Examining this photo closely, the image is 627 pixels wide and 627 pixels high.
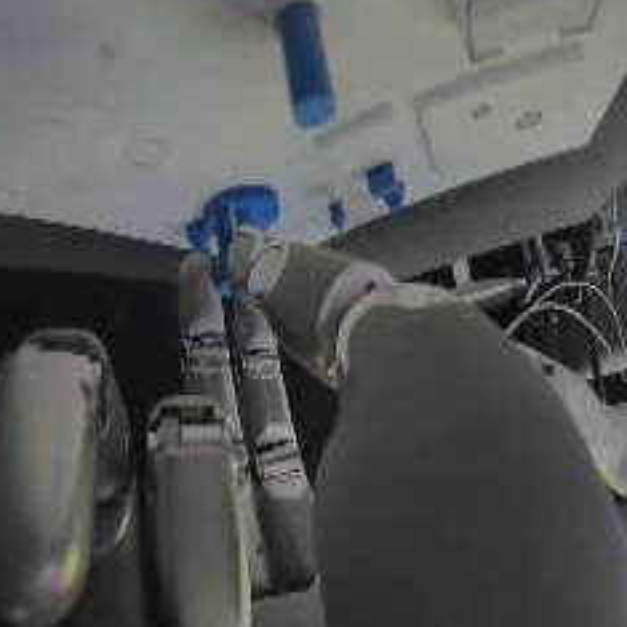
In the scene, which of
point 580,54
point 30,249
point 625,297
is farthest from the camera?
point 625,297

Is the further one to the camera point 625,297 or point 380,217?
point 625,297

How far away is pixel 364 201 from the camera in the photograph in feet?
1.10

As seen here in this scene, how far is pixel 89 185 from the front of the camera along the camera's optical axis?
0.651ft

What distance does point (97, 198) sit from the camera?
0.22 meters

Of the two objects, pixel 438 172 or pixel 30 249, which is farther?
pixel 438 172

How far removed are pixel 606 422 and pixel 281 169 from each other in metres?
0.48

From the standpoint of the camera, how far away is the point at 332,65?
17.0cm

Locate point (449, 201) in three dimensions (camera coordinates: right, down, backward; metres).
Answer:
(0.156, -0.108, -0.398)

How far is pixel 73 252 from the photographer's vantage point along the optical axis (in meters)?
0.28

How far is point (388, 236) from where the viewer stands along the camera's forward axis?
0.47 meters

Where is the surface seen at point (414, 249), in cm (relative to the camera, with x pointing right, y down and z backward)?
(16.2, -8.5, -56.6)

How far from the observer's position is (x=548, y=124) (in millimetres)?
248

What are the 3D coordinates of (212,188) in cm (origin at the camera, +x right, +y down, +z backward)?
(-7.3, -7.3, -25.2)

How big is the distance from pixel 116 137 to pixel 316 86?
0.12m

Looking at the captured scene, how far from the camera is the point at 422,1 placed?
139 millimetres

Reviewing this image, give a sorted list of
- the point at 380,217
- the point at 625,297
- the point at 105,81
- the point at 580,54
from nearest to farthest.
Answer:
the point at 105,81
the point at 580,54
the point at 380,217
the point at 625,297

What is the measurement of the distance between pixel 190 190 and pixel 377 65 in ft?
0.47

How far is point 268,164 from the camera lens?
0.24m

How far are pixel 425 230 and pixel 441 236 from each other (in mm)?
61

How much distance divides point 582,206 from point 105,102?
26.40 inches

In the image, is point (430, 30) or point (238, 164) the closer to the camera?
point (430, 30)

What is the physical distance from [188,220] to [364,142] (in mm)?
146
